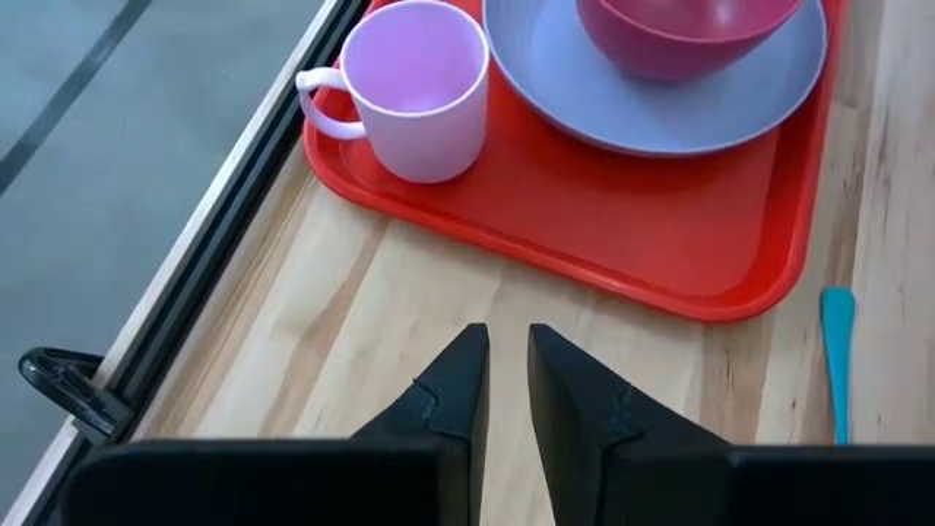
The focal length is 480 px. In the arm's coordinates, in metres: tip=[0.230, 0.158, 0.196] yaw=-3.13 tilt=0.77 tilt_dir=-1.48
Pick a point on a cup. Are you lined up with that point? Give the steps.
Cup: at (417, 88)
Spot straight below the gripper: (513, 429)
Gap right in the image ≈ -0.057 m
Gap up in the image ≈ 0.220 m
Image right, in the arm's axes = (cos(yaw), sin(yaw)) = (cos(-3.13), sin(-3.13)) = (-1.000, -0.012)
Image up, in the arm's axes = (-sin(yaw), cos(yaw)) = (0.012, -1.000)
Move = gap right × image right + gap up × image up = -0.057 × (-1.000, -0.012) + 0.220 × (0.012, -1.000) = (0.060, -0.219) m
Target = tip + move = (0.230, 0.158) + (0.060, -0.219) = (0.290, -0.061) m
Distance to move = √(0.060² + (-0.219)²) = 0.227 m
Lined up (within 0.02 m)? 0.227 ≥ 0.02, so no
